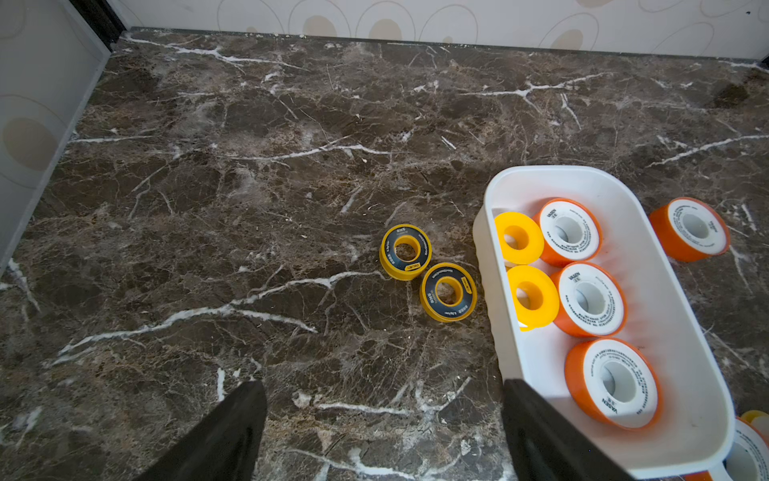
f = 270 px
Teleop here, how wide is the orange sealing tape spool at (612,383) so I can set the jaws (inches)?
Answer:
3.0 inches.
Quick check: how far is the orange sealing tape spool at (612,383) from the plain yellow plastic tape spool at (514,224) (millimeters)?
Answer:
169 millimeters.
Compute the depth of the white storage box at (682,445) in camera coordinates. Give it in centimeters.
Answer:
20.9 centimeters.
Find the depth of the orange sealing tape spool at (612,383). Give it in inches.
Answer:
10.3 inches.
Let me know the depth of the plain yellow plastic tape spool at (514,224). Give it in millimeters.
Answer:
296 millimeters.
